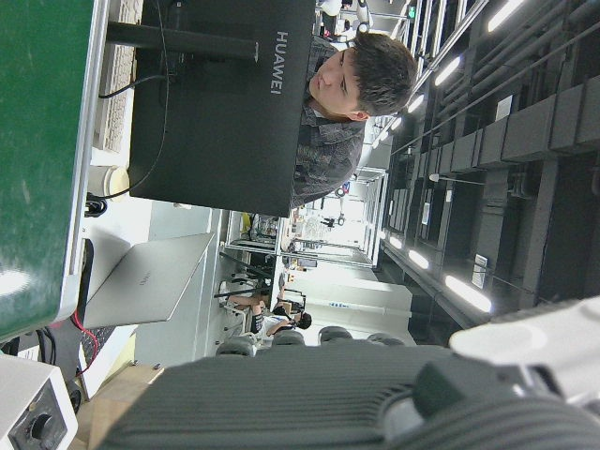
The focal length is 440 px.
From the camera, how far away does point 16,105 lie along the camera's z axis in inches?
11.12

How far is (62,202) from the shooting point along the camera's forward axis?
341mm

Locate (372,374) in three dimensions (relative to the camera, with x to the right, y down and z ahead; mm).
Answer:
(16, 32, 96)

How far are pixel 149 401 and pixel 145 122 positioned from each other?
2.616 ft

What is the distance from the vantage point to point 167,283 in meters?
0.865

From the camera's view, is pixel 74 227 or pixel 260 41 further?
pixel 260 41

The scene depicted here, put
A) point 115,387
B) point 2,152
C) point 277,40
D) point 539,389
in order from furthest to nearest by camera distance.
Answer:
point 115,387, point 277,40, point 2,152, point 539,389

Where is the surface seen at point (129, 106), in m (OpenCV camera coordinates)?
(-0.333, -0.237, 0.845)

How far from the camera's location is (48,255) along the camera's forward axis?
33.8 cm

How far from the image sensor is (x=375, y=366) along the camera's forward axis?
0.100 metres

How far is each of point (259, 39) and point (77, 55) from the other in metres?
0.483

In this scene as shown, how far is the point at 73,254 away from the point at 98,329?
1.993 ft

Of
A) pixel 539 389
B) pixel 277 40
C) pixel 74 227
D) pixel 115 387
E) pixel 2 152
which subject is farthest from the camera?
pixel 115 387

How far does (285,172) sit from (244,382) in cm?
69.7

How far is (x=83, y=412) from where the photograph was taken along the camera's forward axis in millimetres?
876

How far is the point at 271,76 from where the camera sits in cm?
76.3

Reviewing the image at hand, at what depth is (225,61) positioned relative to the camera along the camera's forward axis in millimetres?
768

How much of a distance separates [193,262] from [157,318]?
13.9 cm

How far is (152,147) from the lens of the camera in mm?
809

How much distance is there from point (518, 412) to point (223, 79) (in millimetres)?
785

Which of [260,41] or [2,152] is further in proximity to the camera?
[260,41]

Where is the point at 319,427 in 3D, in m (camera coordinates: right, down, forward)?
(0.003, 0.037, 0.080)
